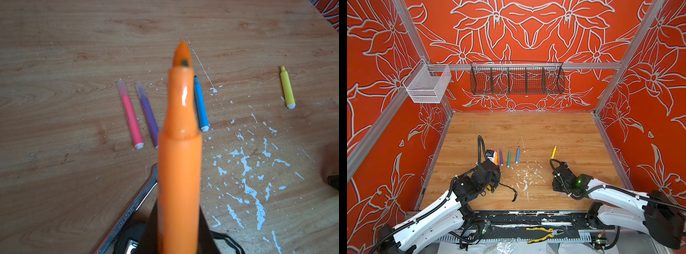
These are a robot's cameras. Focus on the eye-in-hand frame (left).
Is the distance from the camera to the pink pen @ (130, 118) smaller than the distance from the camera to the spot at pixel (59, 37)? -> Yes
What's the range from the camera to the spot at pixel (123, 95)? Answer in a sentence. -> From where the picture was taken, the spot at pixel (123, 95) is about 27.2 cm away.
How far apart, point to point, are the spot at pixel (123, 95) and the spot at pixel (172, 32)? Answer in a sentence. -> From the spot at pixel (123, 95) to the spot at pixel (172, 32) it is 22.4 cm.
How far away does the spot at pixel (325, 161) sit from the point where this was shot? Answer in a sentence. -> The spot at pixel (325, 161) lies at roughly 28.2 cm from the camera.
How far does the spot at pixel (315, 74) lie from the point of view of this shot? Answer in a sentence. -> From the lens, the spot at pixel (315, 74) is about 37.7 cm away.
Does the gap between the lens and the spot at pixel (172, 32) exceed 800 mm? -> No
